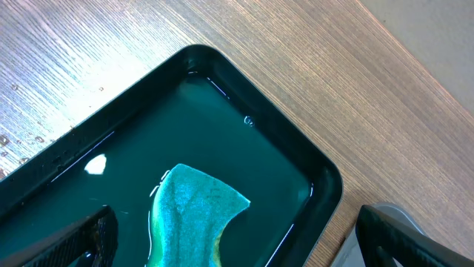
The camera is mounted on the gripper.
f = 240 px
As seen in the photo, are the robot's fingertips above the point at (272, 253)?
yes

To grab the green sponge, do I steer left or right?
left

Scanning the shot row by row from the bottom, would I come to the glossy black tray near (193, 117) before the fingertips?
no

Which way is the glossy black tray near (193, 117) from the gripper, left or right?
left

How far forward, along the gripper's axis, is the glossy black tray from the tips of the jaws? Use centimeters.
about 13.9 cm

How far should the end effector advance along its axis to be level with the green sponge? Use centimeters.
about 6.4 cm

